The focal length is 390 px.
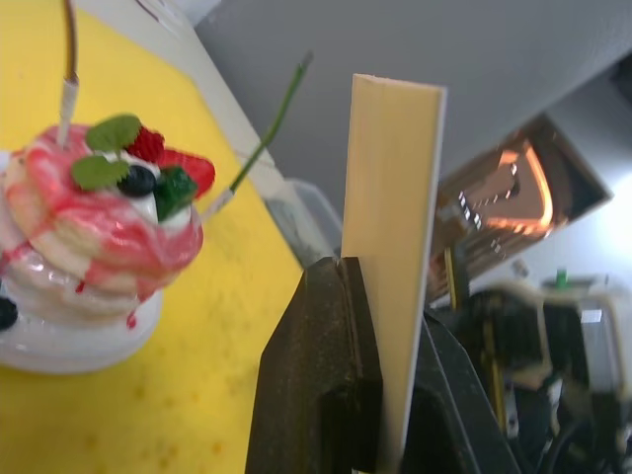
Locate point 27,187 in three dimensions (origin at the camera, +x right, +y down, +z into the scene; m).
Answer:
(-0.110, -0.019, 0.147)

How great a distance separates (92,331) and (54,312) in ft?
0.07

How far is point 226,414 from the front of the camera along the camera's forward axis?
23.0 cm

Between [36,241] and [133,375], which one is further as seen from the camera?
[133,375]

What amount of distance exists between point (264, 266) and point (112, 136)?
22.9cm

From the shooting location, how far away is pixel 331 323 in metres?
0.07

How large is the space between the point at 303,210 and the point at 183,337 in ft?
0.95

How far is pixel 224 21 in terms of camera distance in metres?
0.83

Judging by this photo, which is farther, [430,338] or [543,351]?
[543,351]

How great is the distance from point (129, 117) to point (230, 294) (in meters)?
0.17

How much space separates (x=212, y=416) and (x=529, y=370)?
185mm

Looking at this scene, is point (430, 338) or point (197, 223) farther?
point (197, 223)

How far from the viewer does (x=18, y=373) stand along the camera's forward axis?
0.16 metres

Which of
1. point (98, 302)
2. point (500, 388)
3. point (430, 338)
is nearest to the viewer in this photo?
point (430, 338)

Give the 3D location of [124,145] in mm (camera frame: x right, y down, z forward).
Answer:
(-80, -39, 161)

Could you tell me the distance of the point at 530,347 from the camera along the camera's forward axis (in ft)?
0.73

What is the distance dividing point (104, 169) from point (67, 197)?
16mm

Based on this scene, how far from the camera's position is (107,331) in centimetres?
18.2

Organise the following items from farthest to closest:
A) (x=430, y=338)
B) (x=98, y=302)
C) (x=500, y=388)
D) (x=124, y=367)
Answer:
(x=500, y=388), (x=124, y=367), (x=98, y=302), (x=430, y=338)

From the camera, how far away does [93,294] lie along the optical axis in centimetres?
16.3

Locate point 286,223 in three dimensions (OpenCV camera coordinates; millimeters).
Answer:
(-38, -18, 502)

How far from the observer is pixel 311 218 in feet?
1.65

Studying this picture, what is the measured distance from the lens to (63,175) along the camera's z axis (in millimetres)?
146
